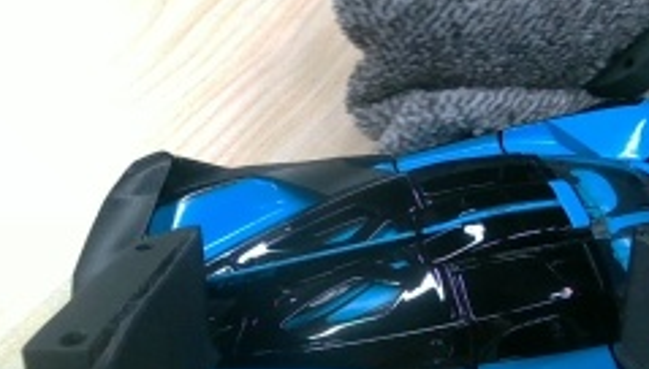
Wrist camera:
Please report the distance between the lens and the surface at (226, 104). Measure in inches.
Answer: Approximately 7.4 inches.
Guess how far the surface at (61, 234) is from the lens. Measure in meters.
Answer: Approximately 0.157 meters.
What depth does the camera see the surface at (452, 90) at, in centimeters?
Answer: Approximately 14.5 centimeters.
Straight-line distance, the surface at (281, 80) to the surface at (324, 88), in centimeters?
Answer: Approximately 1.5 centimeters.
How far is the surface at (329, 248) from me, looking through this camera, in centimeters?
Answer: Approximately 9.7 centimeters.
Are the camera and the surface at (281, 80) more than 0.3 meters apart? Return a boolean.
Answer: False
